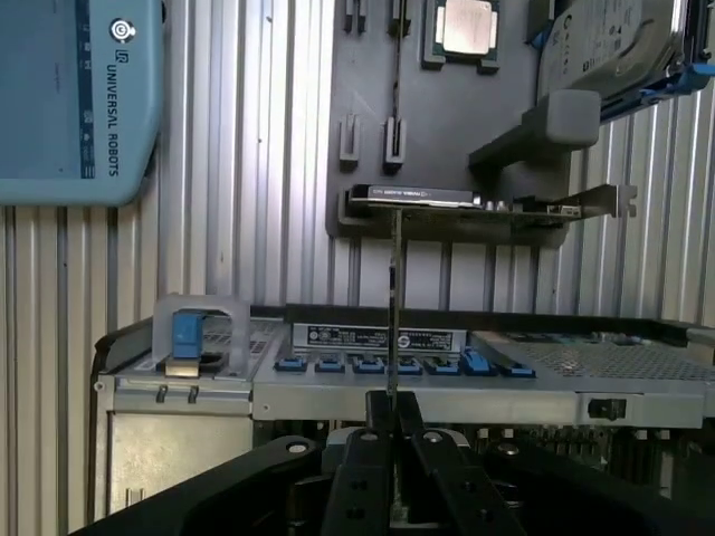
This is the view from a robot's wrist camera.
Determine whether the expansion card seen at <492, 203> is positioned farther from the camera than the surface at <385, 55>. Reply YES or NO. NO
